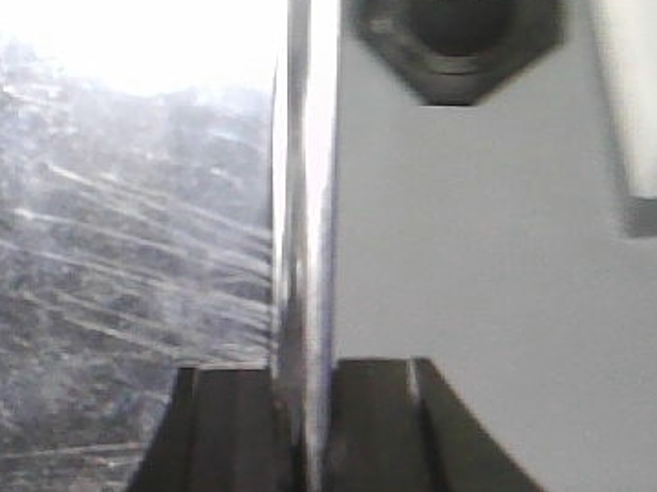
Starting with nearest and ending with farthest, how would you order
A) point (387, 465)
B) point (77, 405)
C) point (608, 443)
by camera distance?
1. point (387, 465)
2. point (77, 405)
3. point (608, 443)

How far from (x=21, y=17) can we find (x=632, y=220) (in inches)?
44.43

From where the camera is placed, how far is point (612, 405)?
1.143 meters

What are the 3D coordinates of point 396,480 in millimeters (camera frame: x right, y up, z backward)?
(7, -24, -97)

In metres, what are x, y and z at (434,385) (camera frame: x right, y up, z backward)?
(0.013, -0.017, -0.112)

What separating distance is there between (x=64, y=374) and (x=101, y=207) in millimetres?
34

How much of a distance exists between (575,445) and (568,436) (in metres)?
0.014

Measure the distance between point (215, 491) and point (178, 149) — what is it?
103 mm

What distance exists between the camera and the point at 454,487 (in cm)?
9.0

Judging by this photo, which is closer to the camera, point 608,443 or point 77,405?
point 77,405

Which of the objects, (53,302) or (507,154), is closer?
(53,302)

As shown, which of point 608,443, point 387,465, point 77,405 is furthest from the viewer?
point 608,443

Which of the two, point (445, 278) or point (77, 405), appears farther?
point (445, 278)

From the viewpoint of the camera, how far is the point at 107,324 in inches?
7.02

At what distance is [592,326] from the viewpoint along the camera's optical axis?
118.6 cm

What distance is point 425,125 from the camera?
4.388ft

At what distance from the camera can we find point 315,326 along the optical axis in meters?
0.133

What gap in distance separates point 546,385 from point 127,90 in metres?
1.030

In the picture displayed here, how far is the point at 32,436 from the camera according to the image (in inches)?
6.89

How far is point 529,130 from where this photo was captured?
1.312m

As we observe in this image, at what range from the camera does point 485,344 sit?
46.95 inches

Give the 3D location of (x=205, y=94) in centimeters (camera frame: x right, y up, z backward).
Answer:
(-2.6, 3.2, -18.6)

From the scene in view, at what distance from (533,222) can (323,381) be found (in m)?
1.173
